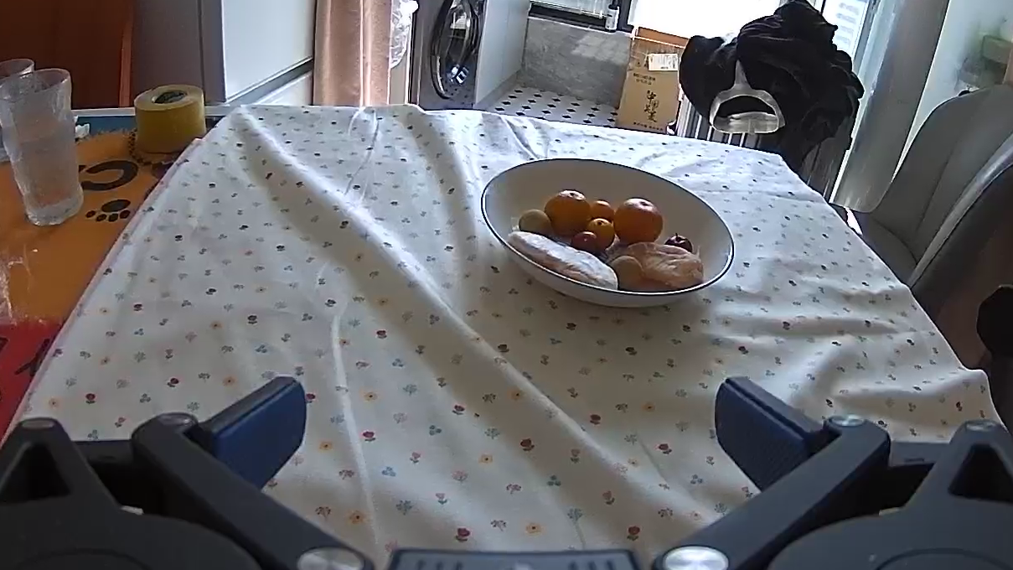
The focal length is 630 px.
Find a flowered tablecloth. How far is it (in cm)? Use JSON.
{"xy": [370, 279], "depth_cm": 44.5}
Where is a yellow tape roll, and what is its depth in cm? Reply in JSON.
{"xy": [169, 120], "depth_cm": 57.5}
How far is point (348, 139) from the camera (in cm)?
65.2
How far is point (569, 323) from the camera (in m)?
0.44
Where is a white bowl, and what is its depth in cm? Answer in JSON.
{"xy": [705, 220], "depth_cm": 52.6}
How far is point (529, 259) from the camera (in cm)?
46.2
